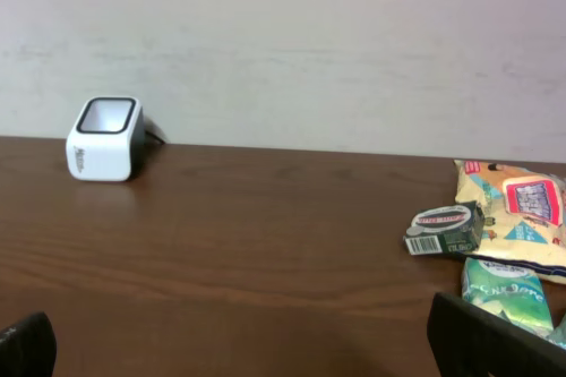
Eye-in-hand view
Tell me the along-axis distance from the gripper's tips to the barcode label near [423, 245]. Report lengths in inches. 9.5 in
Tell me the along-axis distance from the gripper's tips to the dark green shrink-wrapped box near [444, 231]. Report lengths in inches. 9.1 in
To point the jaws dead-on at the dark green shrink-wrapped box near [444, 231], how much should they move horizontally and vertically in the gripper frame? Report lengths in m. 0.200 m right and 0.097 m down
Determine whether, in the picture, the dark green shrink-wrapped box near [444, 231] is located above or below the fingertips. above
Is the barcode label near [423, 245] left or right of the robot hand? right
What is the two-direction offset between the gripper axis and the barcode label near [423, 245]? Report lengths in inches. 7.4 in right and 4.6 in down
